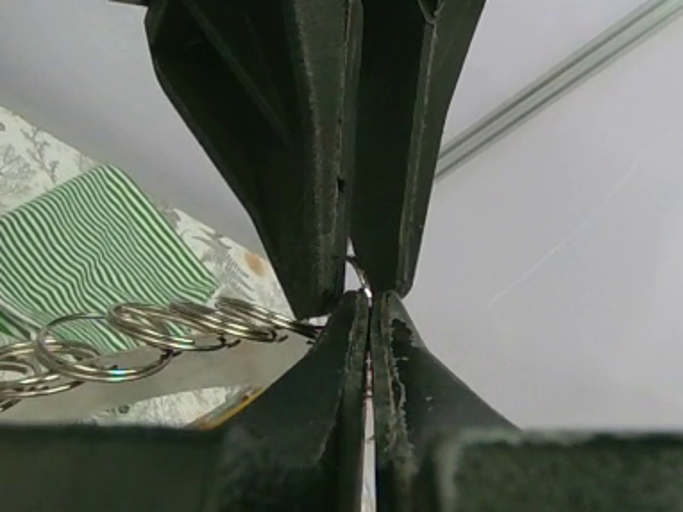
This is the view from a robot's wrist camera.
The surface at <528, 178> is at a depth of 93.8 cm.
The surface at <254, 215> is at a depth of 16.1 cm.
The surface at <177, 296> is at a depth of 74.6 cm.
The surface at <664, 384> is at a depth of 74.2 cm.
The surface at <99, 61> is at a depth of 77.5 cm.
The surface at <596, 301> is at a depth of 82.0 cm.
